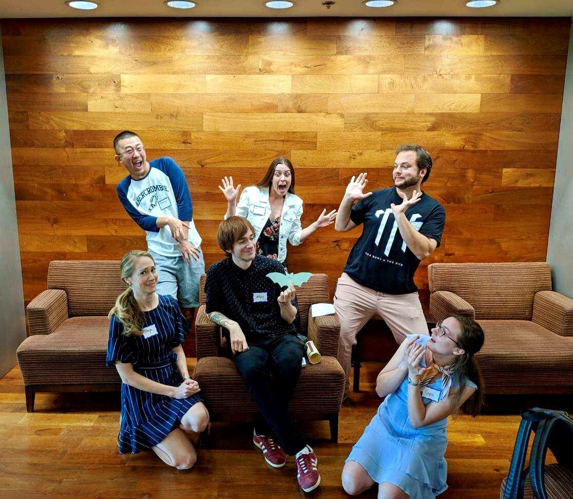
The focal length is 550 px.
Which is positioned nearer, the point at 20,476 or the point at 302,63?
the point at 20,476

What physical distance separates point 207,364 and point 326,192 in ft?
5.38

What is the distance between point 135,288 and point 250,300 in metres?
0.65

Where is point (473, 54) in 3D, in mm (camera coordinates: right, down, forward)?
(1335, -1392, 3918)

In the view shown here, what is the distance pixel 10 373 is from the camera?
13.4 ft

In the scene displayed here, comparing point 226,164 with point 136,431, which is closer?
point 136,431

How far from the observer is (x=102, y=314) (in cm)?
397

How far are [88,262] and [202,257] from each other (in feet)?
2.75

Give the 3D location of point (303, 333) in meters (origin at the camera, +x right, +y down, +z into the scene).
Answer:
(0.11, 0.57, 3.71)

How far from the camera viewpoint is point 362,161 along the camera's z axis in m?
4.06

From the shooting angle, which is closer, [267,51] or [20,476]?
[20,476]

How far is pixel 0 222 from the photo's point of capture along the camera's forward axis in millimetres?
3971

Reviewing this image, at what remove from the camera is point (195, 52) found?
3.90 m

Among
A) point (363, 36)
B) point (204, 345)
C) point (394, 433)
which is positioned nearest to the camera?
point (394, 433)

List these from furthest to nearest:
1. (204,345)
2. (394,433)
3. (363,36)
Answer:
1. (363,36)
2. (204,345)
3. (394,433)

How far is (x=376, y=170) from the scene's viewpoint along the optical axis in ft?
13.3

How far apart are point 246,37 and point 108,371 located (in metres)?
2.45

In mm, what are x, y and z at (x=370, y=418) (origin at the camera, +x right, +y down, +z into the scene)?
(536, 1072, 3486)

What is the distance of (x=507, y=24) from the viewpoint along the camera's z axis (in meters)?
3.88

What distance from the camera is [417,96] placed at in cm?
397

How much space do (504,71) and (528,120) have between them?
400 millimetres

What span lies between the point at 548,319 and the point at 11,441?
11.6 feet

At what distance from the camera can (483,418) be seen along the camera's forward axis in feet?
11.5
